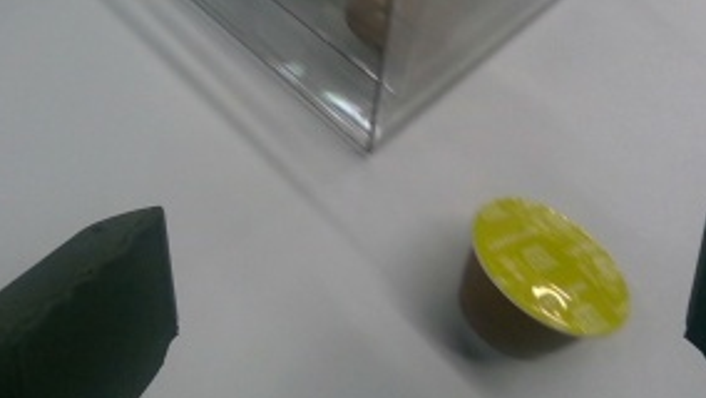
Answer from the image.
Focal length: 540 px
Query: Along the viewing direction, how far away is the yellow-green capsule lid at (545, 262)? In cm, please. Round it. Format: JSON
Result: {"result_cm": 16}
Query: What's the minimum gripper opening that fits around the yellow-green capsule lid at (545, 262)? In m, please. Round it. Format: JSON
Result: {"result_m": 0.05}
